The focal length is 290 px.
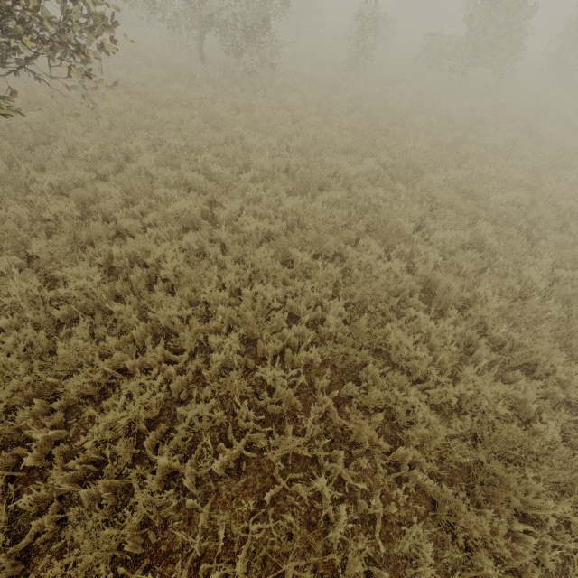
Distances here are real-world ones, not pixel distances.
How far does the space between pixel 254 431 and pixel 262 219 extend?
15.3 feet

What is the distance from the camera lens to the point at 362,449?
340cm

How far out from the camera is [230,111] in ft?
35.6

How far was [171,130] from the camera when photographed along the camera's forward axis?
9.30m

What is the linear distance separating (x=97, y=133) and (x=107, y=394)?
8.40m

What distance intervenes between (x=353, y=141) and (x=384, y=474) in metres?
9.41

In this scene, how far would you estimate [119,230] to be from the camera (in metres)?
6.18

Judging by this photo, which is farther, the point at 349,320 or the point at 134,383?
the point at 349,320

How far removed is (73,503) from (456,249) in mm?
7475

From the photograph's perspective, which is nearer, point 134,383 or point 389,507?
point 389,507

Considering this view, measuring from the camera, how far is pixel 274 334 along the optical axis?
436 centimetres

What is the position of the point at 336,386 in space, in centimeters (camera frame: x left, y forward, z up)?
(-69, 420, -142)

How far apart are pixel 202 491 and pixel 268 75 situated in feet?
55.1

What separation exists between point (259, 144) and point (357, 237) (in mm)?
4286

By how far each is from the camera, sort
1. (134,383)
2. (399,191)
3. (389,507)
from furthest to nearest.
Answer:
(399,191)
(134,383)
(389,507)

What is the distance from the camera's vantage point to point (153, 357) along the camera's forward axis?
4.05 meters

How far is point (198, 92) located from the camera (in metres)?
11.3

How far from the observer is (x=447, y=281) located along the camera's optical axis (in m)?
4.95

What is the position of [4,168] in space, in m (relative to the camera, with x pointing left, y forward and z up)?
(6.67, 6.77, 2.82)

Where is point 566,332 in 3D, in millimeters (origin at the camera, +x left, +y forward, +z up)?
(-4688, 4879, -739)

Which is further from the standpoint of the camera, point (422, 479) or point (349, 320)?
point (349, 320)

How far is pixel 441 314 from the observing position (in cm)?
528

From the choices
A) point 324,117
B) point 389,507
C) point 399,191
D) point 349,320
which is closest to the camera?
point 389,507
